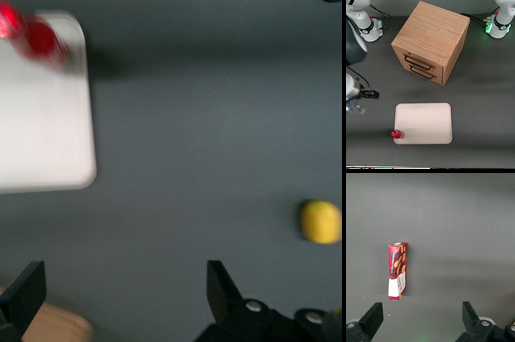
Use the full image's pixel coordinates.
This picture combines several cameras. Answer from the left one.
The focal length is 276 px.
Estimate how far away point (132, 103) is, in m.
0.45
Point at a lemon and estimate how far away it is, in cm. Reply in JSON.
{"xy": [320, 221], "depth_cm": 45.8}
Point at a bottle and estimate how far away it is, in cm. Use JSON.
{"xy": [30, 36], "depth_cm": 29.6}
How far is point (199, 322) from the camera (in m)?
0.54
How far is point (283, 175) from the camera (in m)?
0.48
